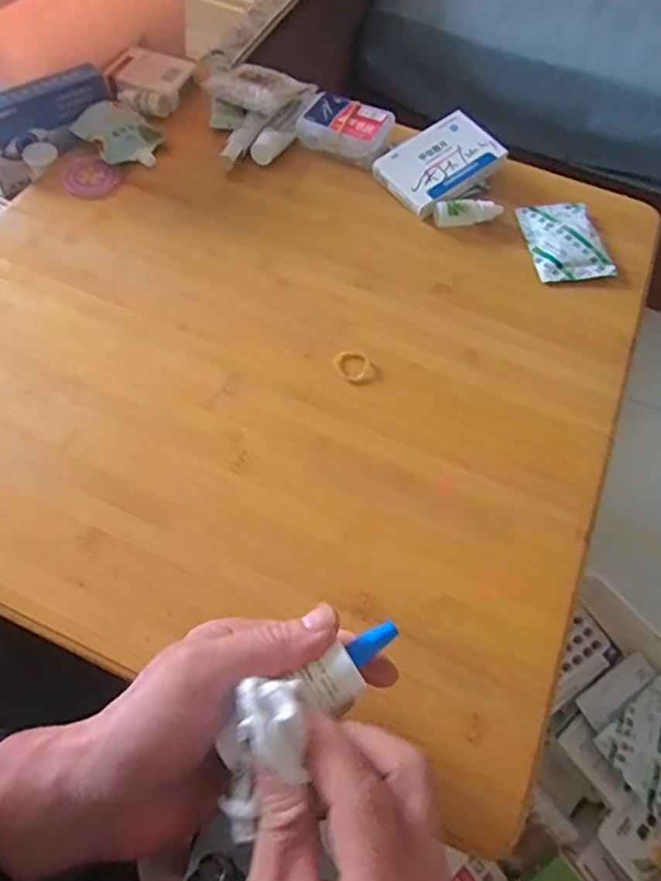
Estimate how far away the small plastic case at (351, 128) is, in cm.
59.9
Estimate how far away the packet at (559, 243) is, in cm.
55.0
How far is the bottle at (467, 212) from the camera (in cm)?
55.5
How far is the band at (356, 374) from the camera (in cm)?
47.0
